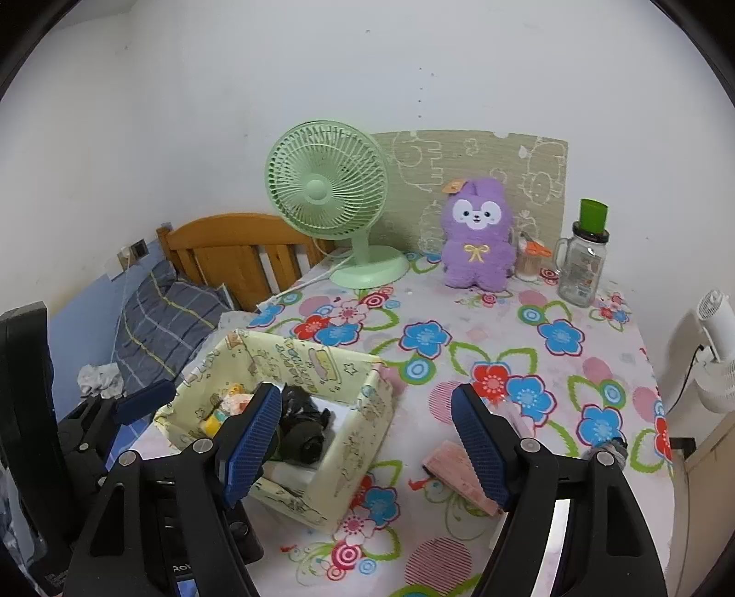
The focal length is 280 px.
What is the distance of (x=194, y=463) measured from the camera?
0.060 m

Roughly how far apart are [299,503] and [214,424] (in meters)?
0.162

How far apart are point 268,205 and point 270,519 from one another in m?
0.776

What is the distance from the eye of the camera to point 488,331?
40.0cm

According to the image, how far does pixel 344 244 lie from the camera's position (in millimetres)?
738

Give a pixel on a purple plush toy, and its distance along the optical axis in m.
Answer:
(478, 234), 0.464 m

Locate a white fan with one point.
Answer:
(716, 348)

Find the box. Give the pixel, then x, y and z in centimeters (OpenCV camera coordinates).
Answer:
[350, 441], at (-1.3, 10.8, 19.4)

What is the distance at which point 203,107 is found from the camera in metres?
0.646

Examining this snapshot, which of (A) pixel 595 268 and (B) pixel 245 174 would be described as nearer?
(A) pixel 595 268

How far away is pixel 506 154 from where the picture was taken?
0.459 metres

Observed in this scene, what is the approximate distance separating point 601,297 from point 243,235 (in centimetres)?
97.9

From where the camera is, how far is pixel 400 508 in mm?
209

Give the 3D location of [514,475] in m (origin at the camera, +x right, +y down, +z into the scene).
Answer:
(0.042, 0.049, 0.060)

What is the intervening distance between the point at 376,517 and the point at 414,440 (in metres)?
0.094

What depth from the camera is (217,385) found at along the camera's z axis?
288 millimetres

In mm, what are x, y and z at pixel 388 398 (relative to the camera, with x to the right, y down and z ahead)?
(21, 99, 269)

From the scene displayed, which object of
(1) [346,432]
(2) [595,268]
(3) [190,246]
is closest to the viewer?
(1) [346,432]

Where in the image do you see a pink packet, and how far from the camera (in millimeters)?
(453, 469), 230 millimeters

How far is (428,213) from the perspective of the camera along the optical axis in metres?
0.605

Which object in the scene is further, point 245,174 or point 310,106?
point 245,174
